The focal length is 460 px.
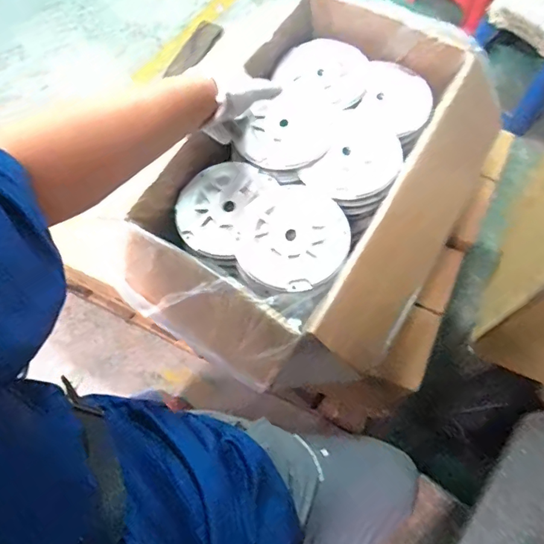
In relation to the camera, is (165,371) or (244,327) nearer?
(244,327)

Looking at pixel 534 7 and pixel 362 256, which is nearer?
pixel 362 256

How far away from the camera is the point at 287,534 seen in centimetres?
47.2

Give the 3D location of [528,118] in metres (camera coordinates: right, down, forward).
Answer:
(0.728, -0.436, 1.301)

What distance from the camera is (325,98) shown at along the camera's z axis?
2.121ft

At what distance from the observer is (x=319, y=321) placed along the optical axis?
1.639ft

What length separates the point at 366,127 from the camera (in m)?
0.627

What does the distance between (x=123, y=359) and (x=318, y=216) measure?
0.907m

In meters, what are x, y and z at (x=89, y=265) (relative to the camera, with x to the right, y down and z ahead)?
(-0.401, -0.015, 1.007)

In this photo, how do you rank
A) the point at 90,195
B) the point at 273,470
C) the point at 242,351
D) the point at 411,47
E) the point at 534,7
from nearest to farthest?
the point at 90,195, the point at 273,470, the point at 242,351, the point at 411,47, the point at 534,7

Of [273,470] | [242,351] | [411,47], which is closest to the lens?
[273,470]

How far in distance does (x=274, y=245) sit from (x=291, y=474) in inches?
10.26

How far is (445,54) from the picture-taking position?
0.617 metres

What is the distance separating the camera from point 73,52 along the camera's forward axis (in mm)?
1765

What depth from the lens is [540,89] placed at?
49.99 inches

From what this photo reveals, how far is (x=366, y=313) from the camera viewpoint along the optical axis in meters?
0.535

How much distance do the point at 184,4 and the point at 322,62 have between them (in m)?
1.350

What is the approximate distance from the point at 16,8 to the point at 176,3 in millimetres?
611

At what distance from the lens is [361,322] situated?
20.99 inches

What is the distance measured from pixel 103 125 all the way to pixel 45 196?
0.078 meters

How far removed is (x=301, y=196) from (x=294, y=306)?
150 mm

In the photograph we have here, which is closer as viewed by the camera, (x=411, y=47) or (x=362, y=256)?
(x=362, y=256)

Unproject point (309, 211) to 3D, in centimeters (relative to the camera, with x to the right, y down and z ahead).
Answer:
(4.7, -7.5, 57.0)
